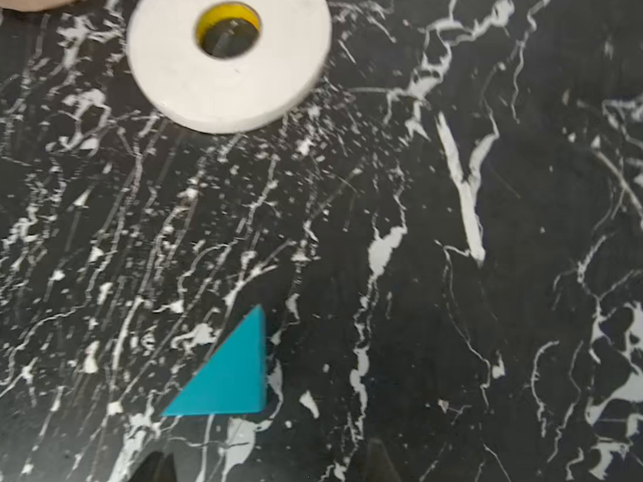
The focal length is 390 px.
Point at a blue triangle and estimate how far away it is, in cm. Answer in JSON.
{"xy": [226, 388], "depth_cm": 15.8}
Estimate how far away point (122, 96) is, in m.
0.242
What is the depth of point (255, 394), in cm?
15.7
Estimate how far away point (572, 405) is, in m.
0.177
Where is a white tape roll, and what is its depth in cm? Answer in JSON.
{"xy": [229, 95], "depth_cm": 22.5}
